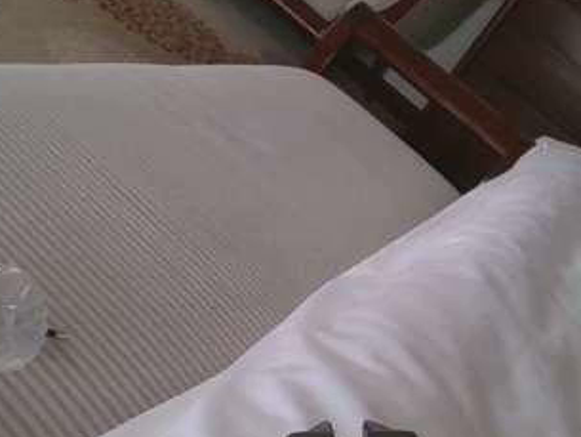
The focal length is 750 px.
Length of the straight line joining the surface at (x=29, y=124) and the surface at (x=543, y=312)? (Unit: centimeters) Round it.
50 cm

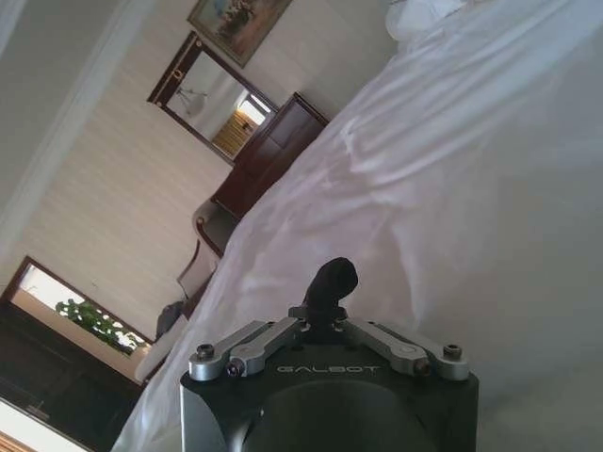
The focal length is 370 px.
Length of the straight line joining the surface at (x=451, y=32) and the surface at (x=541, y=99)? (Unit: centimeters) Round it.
51 cm

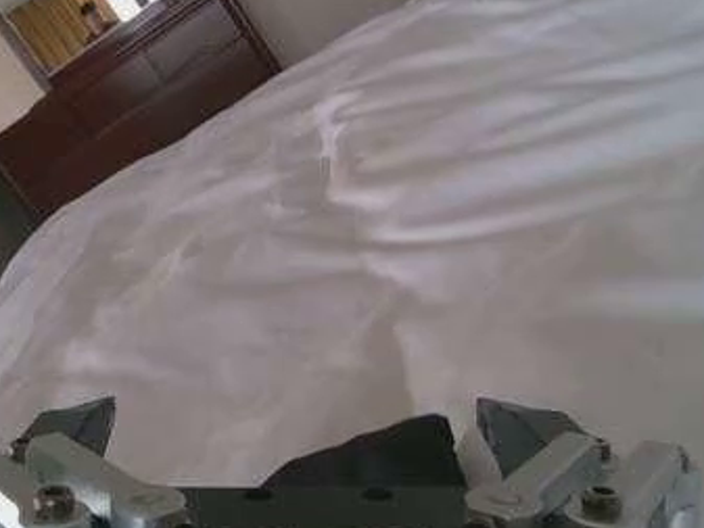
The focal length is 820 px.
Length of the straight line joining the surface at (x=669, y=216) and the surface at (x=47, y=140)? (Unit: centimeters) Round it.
304 cm

